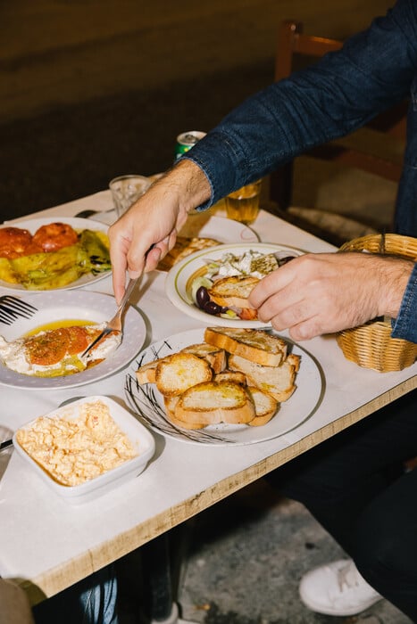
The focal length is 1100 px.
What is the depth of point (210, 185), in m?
1.648
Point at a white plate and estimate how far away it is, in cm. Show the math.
Pixel: (225, 431)
Edges: (127, 392), (318, 405)
Span in the image = sqrt((318 - 127)^2 + (405 - 392)^2) = 191 px
Real span ≈ 23.9 cm
Distance = focal length * real span / span in the image = 1100 * 23.9 / 191 = 137.6 cm
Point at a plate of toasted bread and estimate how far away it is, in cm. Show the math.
Pixel: (225, 385)
Edges: (125, 387), (321, 383)
Span in the image = sqrt((321 - 125)^2 + (387 - 383)^2) = 196 px
Real span ≈ 24.9 cm
Distance = focal length * real span / span in the image = 1100 * 24.9 / 196 = 139.7 cm
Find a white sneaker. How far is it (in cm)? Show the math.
Pixel: (337, 589)
Edges: (300, 586), (381, 596)
Span in the image = sqrt((381 - 300)^2 + (596 - 586)^2) = 82 px
Real span ≈ 13.8 cm
Distance = focal length * real span / span in the image = 1100 * 13.8 / 82 = 185.1 cm
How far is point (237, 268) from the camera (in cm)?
162.0
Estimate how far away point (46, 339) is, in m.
1.493
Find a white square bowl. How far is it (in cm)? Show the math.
Pixel: (112, 475)
Edges: (38, 473), (149, 432)
Span in the image = sqrt((149 - 38)^2 + (473 - 432)^2) = 118 px
Real span ≈ 13.5 cm
Distance = focal length * real span / span in the image = 1100 * 13.5 / 118 = 125.8 cm
